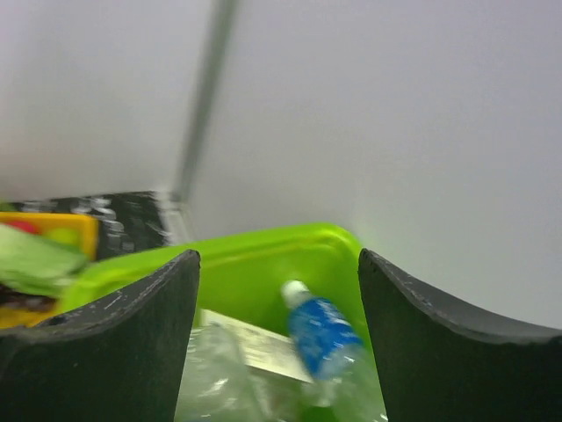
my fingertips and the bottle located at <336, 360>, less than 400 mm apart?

yep

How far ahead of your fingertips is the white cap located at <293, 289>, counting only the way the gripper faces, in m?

0.120 m

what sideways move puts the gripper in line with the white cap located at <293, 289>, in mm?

right 14 mm

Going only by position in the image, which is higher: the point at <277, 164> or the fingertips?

the point at <277, 164>

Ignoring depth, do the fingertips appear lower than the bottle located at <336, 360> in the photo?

nope

